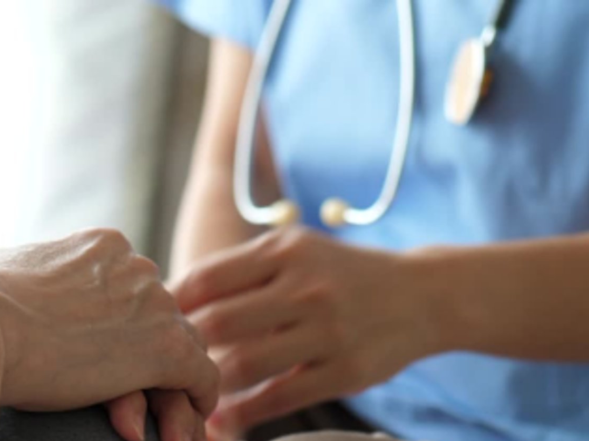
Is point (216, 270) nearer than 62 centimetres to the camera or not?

Nope

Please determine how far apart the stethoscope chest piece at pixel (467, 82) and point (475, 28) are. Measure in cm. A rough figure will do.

Around 4 centimetres

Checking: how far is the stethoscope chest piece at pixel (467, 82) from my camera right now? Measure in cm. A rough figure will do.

Around 102 centimetres

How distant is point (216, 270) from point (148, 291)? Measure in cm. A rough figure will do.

Around 9 centimetres

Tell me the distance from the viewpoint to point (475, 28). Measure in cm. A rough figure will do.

Around 105 centimetres

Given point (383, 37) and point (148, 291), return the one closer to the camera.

Point (148, 291)

